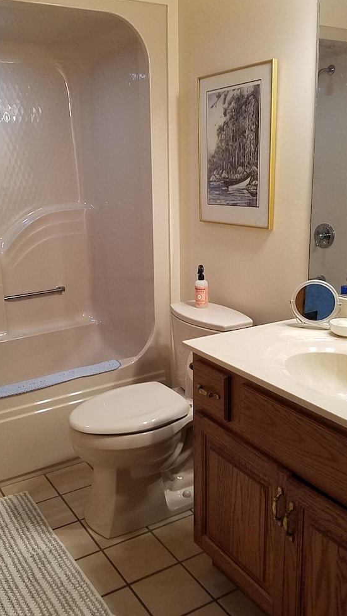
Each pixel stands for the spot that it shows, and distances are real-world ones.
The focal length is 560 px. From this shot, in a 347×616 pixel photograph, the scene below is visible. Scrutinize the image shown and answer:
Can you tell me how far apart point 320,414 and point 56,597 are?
1.14 meters

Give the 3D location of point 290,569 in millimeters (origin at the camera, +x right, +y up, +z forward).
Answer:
(297, -663, 1443)

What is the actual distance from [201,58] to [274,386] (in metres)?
1.62

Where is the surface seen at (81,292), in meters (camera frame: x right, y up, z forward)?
(-0.56, 0.10, 3.39)

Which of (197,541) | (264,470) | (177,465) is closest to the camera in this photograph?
(264,470)

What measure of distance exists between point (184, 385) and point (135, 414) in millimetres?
395

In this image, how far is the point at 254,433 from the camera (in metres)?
1.51

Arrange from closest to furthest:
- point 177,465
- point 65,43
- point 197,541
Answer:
point 197,541
point 177,465
point 65,43

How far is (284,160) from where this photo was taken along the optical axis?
6.58ft

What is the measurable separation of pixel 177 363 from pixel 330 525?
1215 millimetres

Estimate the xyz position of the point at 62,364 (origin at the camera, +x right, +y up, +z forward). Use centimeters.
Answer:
(-64, -32, 318)

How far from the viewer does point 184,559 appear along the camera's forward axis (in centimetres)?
199

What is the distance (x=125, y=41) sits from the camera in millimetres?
2602

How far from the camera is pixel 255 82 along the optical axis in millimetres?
2055

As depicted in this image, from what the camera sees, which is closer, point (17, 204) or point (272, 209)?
point (272, 209)

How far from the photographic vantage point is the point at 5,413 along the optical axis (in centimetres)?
237

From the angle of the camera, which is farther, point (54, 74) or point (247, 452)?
point (54, 74)

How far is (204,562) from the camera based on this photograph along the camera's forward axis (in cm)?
197

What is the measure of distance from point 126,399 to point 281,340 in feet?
2.40

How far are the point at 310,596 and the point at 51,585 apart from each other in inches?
35.6

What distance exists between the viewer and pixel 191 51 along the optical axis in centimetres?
243

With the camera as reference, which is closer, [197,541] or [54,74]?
[197,541]

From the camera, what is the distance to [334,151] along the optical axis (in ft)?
5.83
